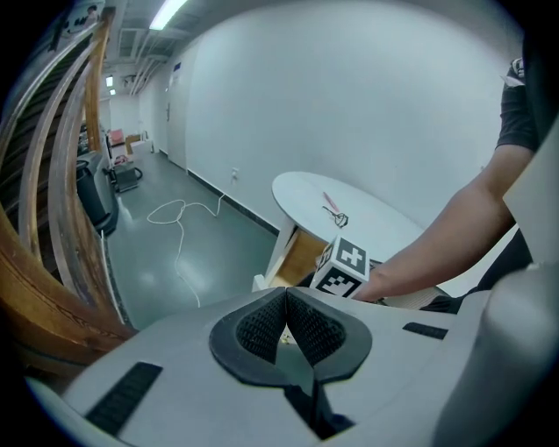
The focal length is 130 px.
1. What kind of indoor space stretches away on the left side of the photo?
A hallway or corridor
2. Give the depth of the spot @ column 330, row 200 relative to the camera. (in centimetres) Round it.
45cm
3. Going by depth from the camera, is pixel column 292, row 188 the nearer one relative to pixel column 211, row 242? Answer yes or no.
yes
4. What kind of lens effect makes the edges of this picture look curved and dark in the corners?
Wide-angle fisheye distortion
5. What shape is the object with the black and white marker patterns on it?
A cube
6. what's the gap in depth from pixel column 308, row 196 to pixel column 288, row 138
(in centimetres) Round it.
41cm
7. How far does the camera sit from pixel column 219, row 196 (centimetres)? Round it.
161cm
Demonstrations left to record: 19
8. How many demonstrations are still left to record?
19 demonstrations
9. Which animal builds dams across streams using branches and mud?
The beaver
